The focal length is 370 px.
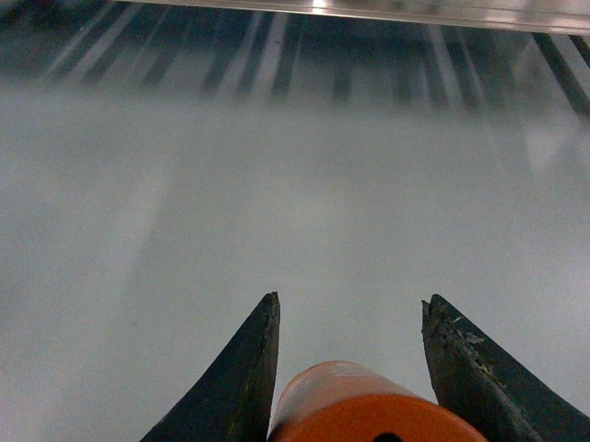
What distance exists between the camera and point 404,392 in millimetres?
68

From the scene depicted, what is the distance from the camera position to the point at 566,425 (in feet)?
0.187

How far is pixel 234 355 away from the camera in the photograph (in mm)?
76

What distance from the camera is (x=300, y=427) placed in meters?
0.061

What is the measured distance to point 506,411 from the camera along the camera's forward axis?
0.208 feet

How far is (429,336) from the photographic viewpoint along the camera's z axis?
0.092 meters

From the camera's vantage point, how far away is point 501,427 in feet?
0.204

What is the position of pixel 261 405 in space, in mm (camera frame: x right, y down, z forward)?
(-8, 35, 74)

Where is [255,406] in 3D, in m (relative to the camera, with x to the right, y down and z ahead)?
(-0.008, 0.034, 0.070)

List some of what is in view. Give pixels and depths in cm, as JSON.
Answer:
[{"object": "orange cap", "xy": [369, 404], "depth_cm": 6.1}]

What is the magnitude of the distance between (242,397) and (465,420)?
0.039 m

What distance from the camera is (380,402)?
6.1 centimetres
